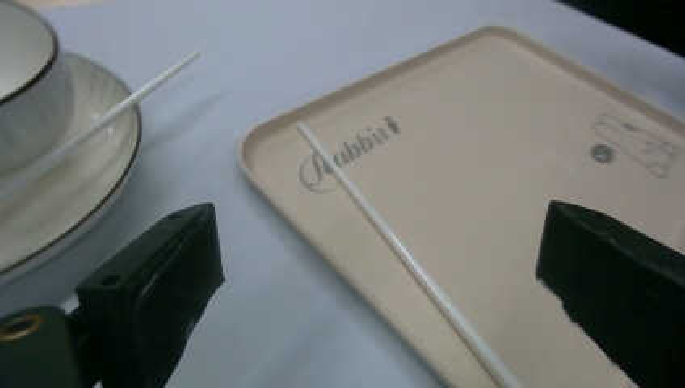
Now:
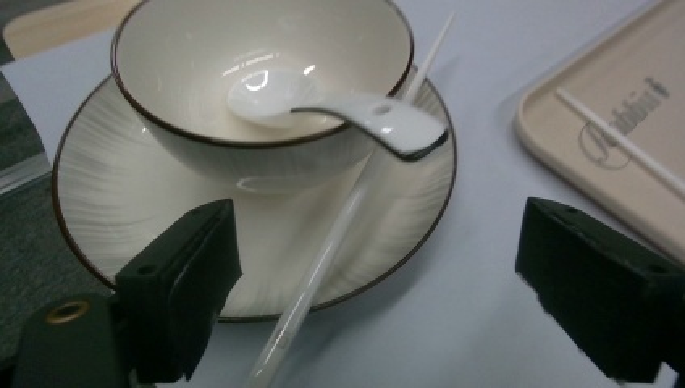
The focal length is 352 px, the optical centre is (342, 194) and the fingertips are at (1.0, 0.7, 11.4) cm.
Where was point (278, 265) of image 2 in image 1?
out of view
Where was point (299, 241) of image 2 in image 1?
out of view
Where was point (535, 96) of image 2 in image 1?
[270, 127]
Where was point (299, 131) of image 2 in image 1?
out of view
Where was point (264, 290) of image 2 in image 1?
out of view
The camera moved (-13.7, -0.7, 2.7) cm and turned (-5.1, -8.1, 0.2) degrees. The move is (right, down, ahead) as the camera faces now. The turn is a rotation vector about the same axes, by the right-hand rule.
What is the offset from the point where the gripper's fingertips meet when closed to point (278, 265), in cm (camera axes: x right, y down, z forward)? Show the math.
Same point in image 1: out of view, so can't triangulate
Estimated depth ≈ 15.6 cm
Right of the camera = (x - centre x) * depth / focal length = (278 - 342) * 15.6 / 352 = -2.8 cm
Down from the camera = (y - centre y) * depth / focal length = (265 - 194) * 15.6 / 352 = 3.1 cm
Offset = (right, down, depth) - fingertips = (-2.8, 3.1, 15.6) - (1.0, 0.7, 11.4) = (-3.8, 2.4, 4.2) cm
Would the fingertips close on that exact spot? no
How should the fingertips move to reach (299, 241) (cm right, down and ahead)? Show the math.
Same point in image 1: out of view, so can't triangulate
Estimated depth ≈ 16.3 cm
Right of the camera = (x - centre x) * depth / focal length = (299 - 342) * 16.3 / 352 = -2.0 cm
Down from the camera = (y - centre y) * depth / focal length = (241 - 194) * 16.3 / 352 = 2.2 cm
Offset = (right, down, depth) - fingertips = (-2.0, 2.2, 16.3) - (1.0, 0.7, 11.4) = (-3.0, 1.5, 4.9) cm
Would the fingertips close on that exact spot? no
